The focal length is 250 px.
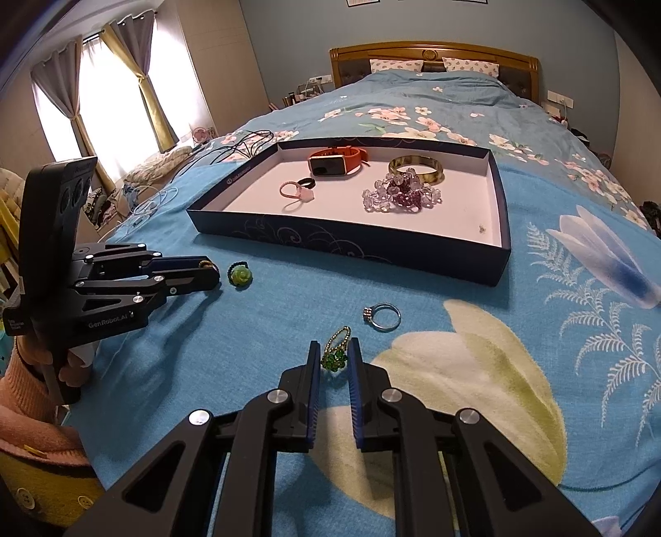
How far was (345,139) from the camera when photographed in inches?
11.47

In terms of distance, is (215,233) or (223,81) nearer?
(215,233)

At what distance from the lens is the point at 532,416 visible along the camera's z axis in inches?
3.31

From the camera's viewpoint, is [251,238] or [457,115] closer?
[251,238]

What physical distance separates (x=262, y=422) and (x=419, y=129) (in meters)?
0.65

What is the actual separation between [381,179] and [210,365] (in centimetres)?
23.8

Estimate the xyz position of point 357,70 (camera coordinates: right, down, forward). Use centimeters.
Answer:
(22.3, -185.2, 158.3)

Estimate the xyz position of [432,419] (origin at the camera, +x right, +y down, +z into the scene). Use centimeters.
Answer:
(3.1, 4.1, 6.6)

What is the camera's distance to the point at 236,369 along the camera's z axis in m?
0.14

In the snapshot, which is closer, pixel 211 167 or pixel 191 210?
pixel 191 210

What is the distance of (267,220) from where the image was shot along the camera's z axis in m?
0.19

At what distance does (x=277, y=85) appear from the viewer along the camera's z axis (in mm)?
2106

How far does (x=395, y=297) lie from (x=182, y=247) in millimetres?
231

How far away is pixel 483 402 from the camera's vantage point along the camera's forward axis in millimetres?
99

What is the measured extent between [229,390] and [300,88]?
2.84 meters

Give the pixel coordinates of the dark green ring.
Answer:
(334,359)

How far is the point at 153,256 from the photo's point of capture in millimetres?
167

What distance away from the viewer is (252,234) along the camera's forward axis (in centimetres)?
21.4
